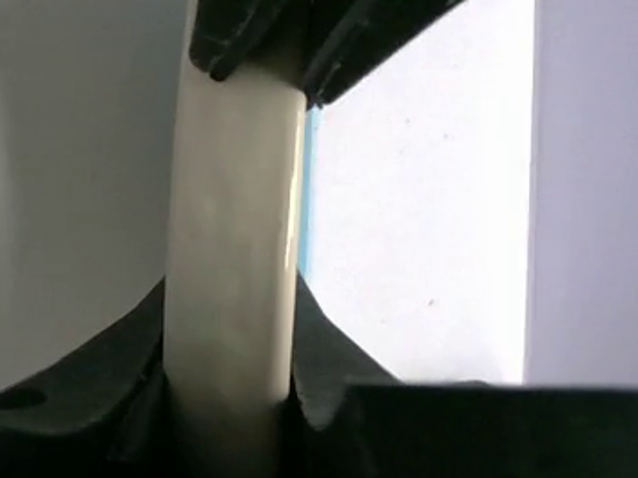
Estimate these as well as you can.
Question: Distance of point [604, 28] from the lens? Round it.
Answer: approx. 45 centimeters

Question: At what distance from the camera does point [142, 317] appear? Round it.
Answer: approx. 10 centimeters

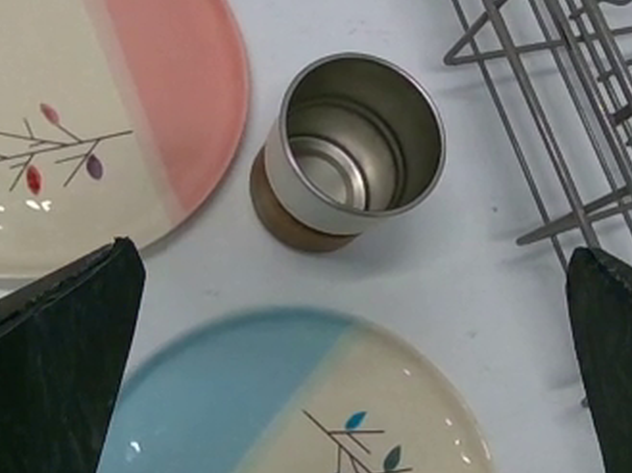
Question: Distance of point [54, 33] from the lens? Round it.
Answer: approx. 38 centimeters

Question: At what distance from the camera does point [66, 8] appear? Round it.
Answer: approx. 38 centimeters

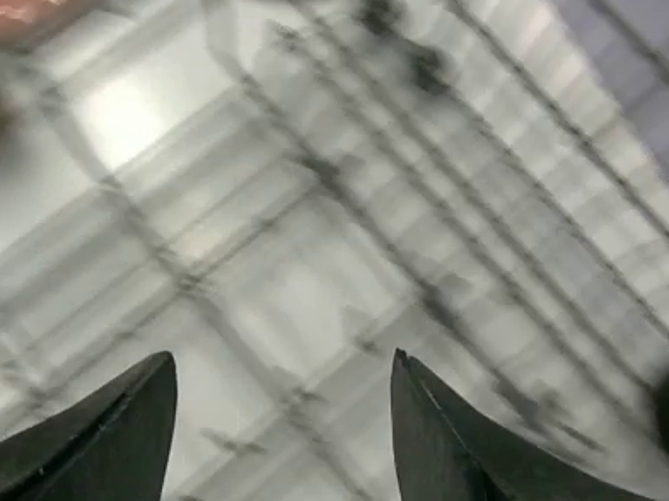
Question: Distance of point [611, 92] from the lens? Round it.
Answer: approx. 50 centimeters

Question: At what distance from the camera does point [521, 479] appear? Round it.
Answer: approx. 8 centimeters

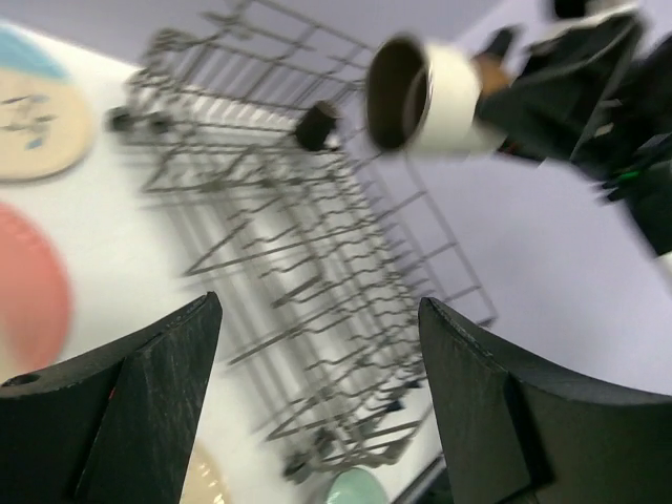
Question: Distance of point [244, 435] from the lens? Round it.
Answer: approx. 45 centimeters

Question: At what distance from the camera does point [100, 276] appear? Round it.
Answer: approx. 41 centimeters

